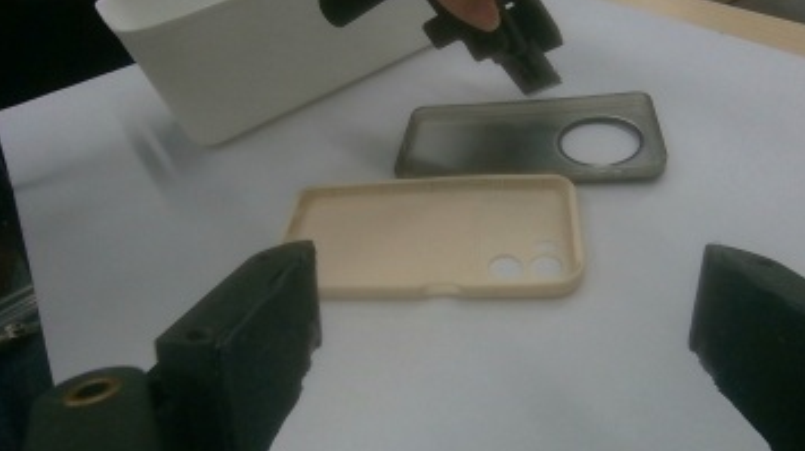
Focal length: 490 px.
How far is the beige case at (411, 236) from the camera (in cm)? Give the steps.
Physical size ≈ 16.8 cm
Endpoints: (286, 236), (581, 236)
Size in the image = 581 - 286 = 295 px
Depth = focal length · physical size / size in the image = 490 · 16.8 / 295 = 27.9 cm
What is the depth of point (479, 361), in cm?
22.1
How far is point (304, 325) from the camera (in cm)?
8.6
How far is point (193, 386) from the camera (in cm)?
6.3
